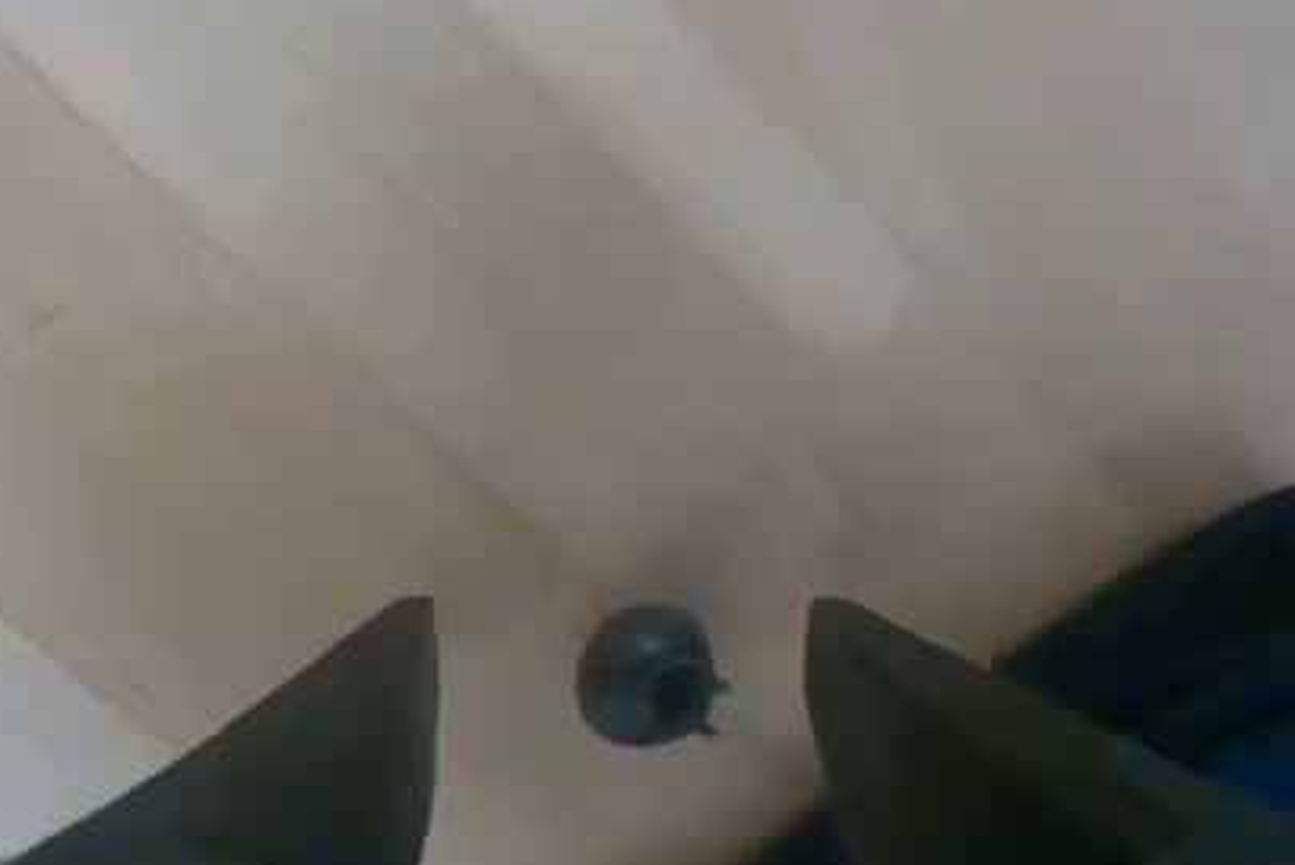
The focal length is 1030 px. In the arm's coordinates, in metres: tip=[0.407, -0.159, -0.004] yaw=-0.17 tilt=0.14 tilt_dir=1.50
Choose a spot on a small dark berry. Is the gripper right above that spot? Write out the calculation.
Small dark berry: at (644, 679)
Going straight down, the gripper lands at: (634, 670)
Error right in the picture ~ 0.000 m
Error up in the picture ~ 0.000 m
Picture right, in the arm's axes = (cos(yaw), sin(yaw)) = (cos(-0.17), sin(-0.17)) = (0.986, -0.169)
Picture up, in the arm's axes = (-sin(yaw), cos(yaw)) = (0.169, 0.986)
Move = error right * picture right + error up * picture up = 0.000 * (0.986, -0.169) + 0.000 * (0.169, 0.986) = (0.000, 0.000) m
New position = tip + move = (0.407, -0.159) + (0.000, 0.000) = (0.407, -0.159) m
Distance to move = sqrt(0.000**2 + 0.000**2) = 0.000 m
Lined up (within 0.02 m)? 0.000 < 0.02, so yes
